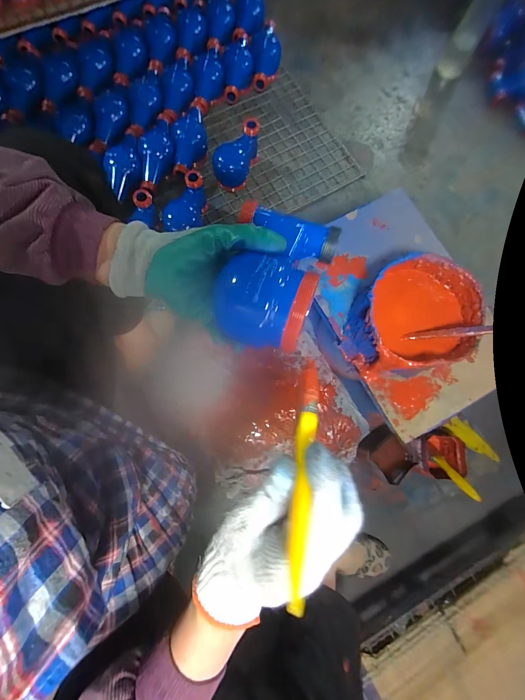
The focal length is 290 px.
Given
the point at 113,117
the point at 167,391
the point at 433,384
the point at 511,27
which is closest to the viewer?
the point at 433,384

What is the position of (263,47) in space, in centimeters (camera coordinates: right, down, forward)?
(0.2, -84.4, 82.1)

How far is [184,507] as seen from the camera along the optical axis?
0.417 m

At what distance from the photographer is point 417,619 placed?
52.6 cm

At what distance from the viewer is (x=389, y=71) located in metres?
0.947

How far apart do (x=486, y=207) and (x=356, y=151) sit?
38.5cm

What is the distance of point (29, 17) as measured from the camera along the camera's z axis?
2.602ft

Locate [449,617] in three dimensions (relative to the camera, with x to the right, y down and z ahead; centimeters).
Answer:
(32.4, 46.5, 51.1)

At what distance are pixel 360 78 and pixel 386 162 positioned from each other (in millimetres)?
288

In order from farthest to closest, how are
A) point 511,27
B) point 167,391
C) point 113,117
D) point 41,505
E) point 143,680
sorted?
1. point 511,27
2. point 113,117
3. point 167,391
4. point 143,680
5. point 41,505

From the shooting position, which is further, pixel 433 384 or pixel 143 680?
pixel 433 384

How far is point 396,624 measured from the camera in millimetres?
526

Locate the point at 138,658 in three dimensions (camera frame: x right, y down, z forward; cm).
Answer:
(-10.0, 24.9, 23.7)

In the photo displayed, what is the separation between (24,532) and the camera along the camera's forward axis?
6.18 inches

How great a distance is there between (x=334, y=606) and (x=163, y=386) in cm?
49.1

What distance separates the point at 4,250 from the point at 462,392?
606 mm

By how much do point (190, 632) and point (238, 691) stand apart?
0.172 meters

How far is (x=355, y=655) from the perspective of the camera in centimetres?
37.6

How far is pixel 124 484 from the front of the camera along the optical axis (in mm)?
323

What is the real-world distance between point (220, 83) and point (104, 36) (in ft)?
1.200

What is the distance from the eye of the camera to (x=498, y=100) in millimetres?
864

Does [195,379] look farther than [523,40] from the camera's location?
No

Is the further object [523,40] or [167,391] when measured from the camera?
[523,40]
